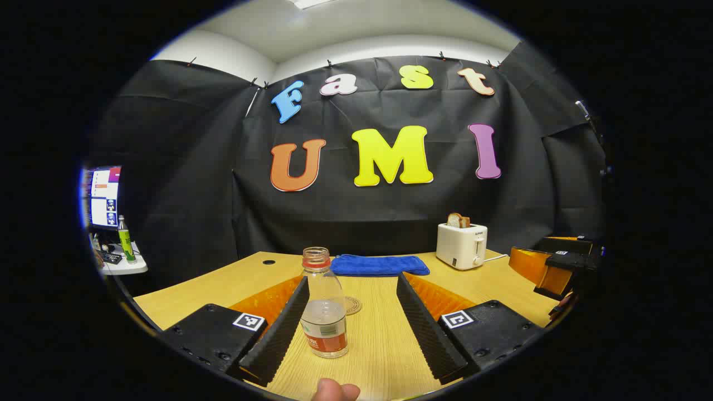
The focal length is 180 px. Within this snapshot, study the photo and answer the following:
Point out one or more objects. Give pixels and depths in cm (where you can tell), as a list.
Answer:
- monitor (103, 195)
- white toaster (461, 245): 46.7 cm
- uncapped clear water bottle (325, 312)
- round coaster (352, 305): 33.2 cm
- wooden table (379, 345)
- folded blue cloth (380, 265): 55.5 cm

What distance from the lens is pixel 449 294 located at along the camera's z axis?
9.8cm

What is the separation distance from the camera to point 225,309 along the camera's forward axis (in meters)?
0.063

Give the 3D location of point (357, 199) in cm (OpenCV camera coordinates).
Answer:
(0.5, -2.5, 75.7)

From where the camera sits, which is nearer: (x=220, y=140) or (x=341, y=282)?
(x=341, y=282)

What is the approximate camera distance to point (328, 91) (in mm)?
811

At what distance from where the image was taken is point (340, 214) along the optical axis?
75.6cm

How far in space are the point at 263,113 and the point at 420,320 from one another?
4.006 ft

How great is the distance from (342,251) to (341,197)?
26.8 centimetres

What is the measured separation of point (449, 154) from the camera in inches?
28.66

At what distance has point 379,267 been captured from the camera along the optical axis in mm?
539

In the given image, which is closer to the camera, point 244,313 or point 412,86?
point 244,313

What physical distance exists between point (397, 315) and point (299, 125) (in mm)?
981

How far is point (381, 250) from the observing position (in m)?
0.741

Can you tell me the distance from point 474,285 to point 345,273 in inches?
15.16

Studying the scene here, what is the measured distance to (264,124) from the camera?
847 millimetres

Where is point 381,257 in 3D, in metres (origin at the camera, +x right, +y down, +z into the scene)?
(0.095, 0.226, 0.641)

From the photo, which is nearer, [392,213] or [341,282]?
[341,282]
